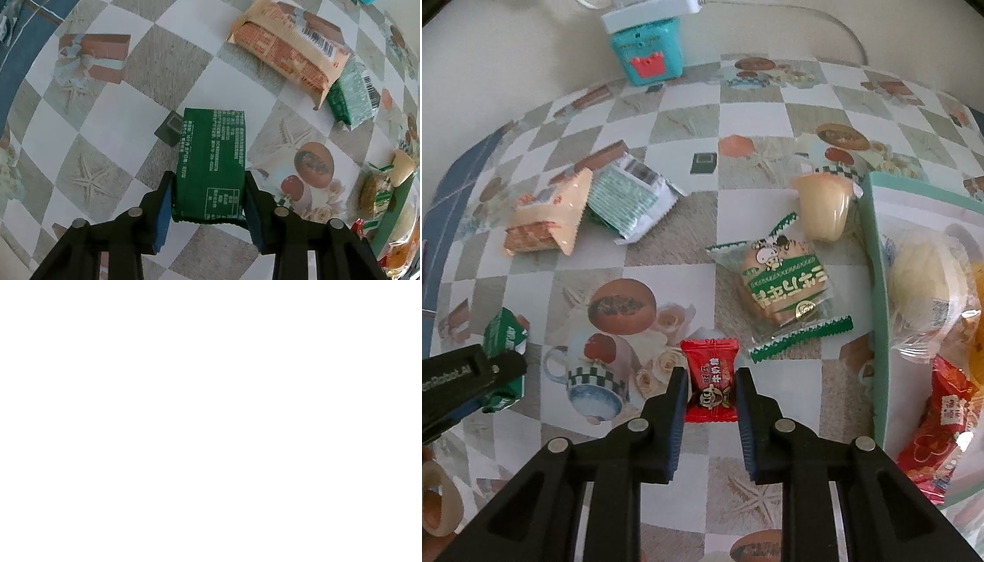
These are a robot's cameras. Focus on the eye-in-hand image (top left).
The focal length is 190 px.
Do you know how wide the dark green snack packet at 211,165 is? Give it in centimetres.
4
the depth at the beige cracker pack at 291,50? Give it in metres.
0.13
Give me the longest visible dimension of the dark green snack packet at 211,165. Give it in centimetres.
7
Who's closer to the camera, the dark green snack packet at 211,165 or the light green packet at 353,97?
dark green snack packet
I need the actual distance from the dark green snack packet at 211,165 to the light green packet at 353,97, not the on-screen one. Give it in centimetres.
15
